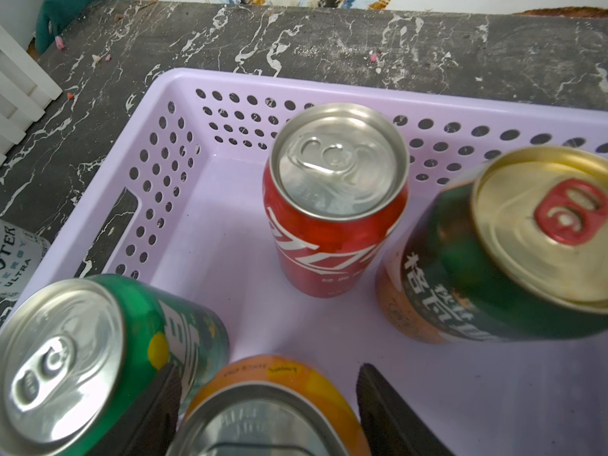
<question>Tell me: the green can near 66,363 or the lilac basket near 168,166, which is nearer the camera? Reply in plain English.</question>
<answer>The green can.</answer>
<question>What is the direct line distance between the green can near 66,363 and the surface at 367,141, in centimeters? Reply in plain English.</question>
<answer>14.0 centimetres or so.</answer>
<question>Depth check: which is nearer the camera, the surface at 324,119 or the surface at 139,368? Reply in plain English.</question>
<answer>The surface at 139,368 is closer to the camera.</answer>
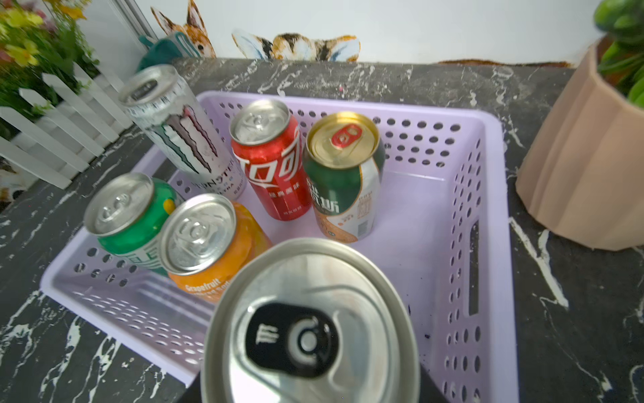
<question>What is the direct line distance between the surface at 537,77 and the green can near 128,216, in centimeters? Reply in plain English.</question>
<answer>53.1 centimetres or so.</answer>
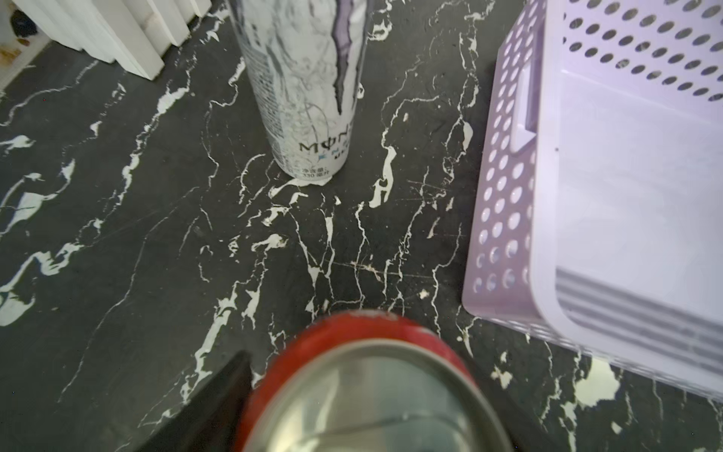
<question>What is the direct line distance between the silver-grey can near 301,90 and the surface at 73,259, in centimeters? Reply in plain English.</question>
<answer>17.8 centimetres or so.</answer>
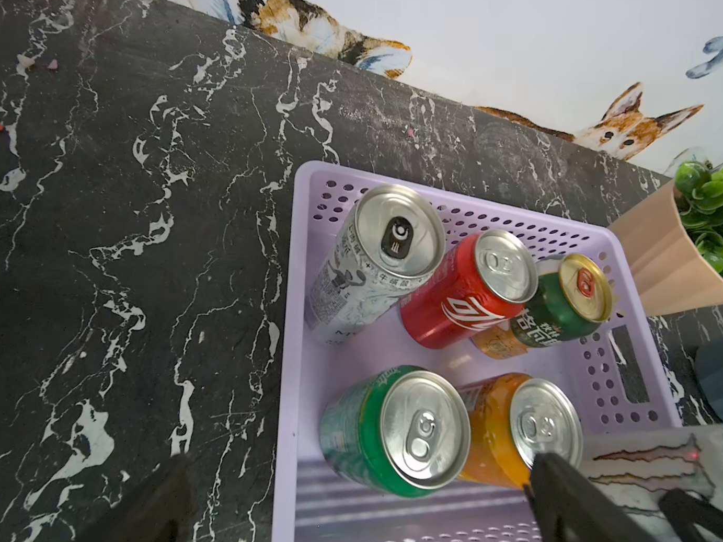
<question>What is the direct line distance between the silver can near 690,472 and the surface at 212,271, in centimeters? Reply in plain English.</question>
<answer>35.4 centimetres or so.</answer>
